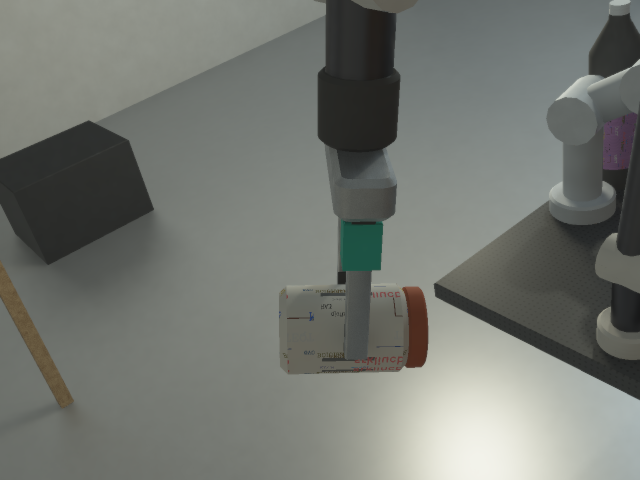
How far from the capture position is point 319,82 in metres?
0.473

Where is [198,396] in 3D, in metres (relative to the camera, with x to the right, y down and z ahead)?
(-0.346, 0.446, 2.048)

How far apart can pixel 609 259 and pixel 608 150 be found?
1.330 feet

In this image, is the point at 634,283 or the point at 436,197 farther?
the point at 436,197

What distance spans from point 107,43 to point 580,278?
3525 mm

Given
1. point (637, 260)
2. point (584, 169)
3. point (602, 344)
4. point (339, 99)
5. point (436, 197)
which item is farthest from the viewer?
point (436, 197)

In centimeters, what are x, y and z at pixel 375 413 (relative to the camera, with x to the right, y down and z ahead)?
(14.4, 45.1, 187.0)

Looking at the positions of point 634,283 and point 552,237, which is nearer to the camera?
point 634,283

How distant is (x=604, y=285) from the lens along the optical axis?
3.419 ft

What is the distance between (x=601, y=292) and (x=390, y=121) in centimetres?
67.8

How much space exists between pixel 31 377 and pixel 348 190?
2.098 meters

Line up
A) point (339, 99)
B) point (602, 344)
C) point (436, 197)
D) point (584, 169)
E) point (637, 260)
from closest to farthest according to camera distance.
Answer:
point (339, 99) < point (637, 260) < point (602, 344) < point (584, 169) < point (436, 197)

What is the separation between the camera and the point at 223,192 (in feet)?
10.073

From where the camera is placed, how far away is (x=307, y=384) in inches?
78.97

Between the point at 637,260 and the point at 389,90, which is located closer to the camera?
the point at 389,90

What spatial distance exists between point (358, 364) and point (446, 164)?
243.4 centimetres

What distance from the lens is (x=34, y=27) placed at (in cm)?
371.2

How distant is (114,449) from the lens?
6.358 ft

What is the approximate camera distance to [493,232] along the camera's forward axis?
244.8 centimetres

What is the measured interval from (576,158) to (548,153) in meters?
1.777

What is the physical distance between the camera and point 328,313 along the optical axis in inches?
21.53

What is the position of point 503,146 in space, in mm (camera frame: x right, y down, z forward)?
(751, -383, 2942)

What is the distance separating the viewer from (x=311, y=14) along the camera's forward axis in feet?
16.185
